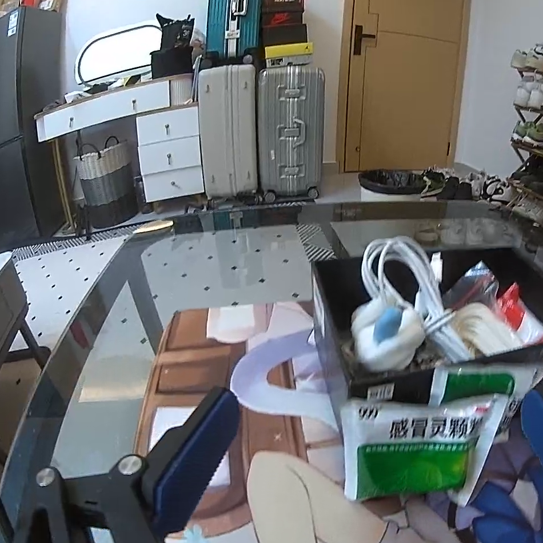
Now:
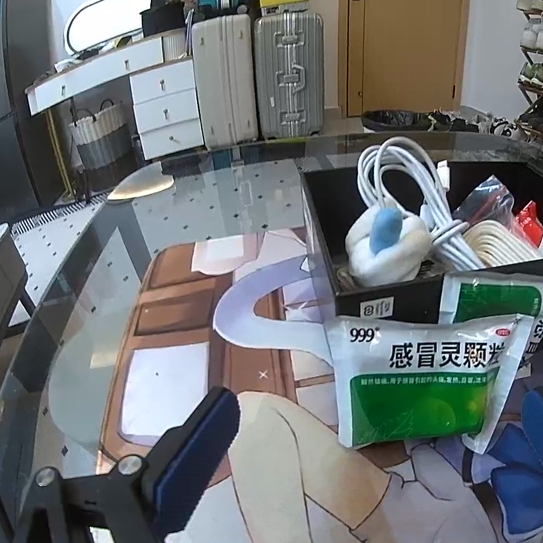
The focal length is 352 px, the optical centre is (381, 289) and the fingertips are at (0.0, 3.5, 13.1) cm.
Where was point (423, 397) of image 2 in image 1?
[416, 461]
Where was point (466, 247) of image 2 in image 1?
[454, 335]
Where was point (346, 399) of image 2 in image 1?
[353, 462]
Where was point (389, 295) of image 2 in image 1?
[390, 382]
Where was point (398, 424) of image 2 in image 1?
[395, 482]
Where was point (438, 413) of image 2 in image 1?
[428, 473]
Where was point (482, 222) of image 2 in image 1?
[469, 305]
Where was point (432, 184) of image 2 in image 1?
[427, 276]
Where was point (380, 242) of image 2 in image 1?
[382, 334]
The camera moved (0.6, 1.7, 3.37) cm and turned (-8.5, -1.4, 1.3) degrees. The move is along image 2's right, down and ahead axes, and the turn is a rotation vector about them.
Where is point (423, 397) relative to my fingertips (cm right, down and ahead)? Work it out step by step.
Match in image 1: (416, 461)
Lens distortion: too large to triangulate
Estimated depth ~ 13.7 cm
Right of the camera ~ 1.7 cm
Down from the camera ~ 4.4 cm
From the fingertips = (right, down, depth) - fingertips = (1.7, 4.4, 13.7) - (0.0, 3.5, 13.1) = (1.7, 0.9, 0.6) cm
If I closed now, would that point be between the fingertips? maybe
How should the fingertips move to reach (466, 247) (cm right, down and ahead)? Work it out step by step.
Match in image 1: (454, 335)
Lens distortion: small
With the camera's turn undone = (454, 335) rotated by (8.5, 1.4, -1.3) degrees = (463, 281)
Disparity in y = 281 - 247 = 34 px
Pixels from centre = 281 - 289 = -8 px
Depth = (focal length * move down - pixels from centre * move ahead) / disparity = (352 * 1.7 - (-8) * 3.37) / 34 = (598.4 - (-26.96)) / 34 = 625.36 / 34 = 18.4 cm
Right of the camera = (x - centre x) * depth / focal length = (466 - 381) * 18.4 / 352 = 4.4 cm
Down from the camera = (y - centre y) * depth / focal length = (247 - 289) * 18.4 / 352 = -2.2 cm
From the fingertips = (right, down, depth) - fingertips = (4.4, -2.2, 18.4) - (0.0, 3.5, 13.1) = (4.4, -5.7, 5.3) cm
If I closed now, would that point be between the fingertips? no
